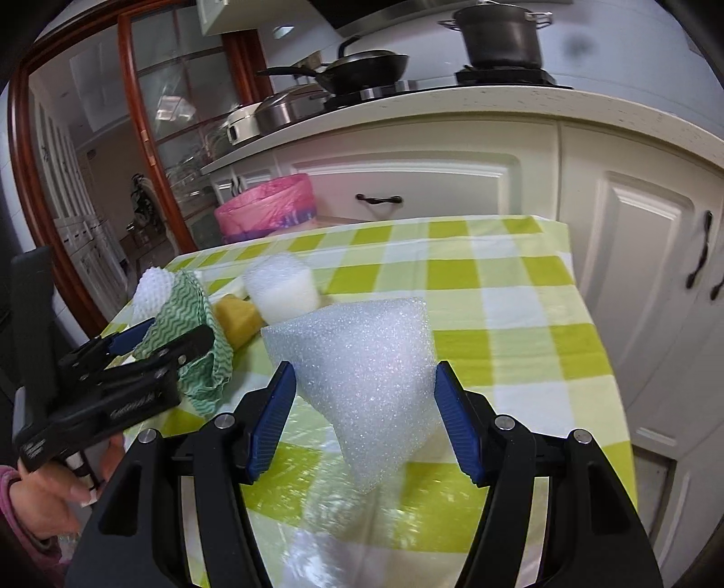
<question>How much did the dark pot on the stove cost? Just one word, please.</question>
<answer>Unknown</answer>
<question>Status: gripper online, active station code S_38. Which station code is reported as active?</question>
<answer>Station code S_38</answer>
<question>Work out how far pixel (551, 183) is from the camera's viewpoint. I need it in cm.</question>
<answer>31.3</answer>
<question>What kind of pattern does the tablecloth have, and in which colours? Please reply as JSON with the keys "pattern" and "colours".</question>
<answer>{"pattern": "checkered", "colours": ["yellow-green", "white"]}</answer>
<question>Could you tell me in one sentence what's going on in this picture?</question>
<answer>In a kitchen, a black and blue gripper holds a white foam piece over a cloth-covered table, while a hand at the left holds another gripper near a green patterned cloth.</answer>
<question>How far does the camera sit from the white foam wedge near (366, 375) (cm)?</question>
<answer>9.7</answer>
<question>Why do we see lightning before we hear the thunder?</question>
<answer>Light travels much faster than sound, so the flash reaches us first.</answer>
